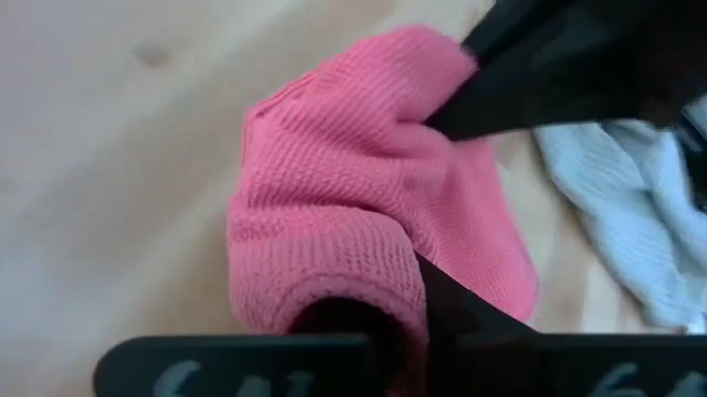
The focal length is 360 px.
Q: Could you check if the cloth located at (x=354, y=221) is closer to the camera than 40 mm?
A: no
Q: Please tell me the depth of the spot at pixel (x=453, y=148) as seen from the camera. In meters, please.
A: ~0.119 m
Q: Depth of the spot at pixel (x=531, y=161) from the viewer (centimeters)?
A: ~24.8 cm
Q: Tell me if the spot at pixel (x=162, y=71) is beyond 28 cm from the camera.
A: no
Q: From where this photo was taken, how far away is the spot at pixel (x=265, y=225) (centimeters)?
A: ~8.3 cm
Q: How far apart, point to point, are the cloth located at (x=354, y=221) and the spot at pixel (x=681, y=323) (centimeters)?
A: ~31.1 cm
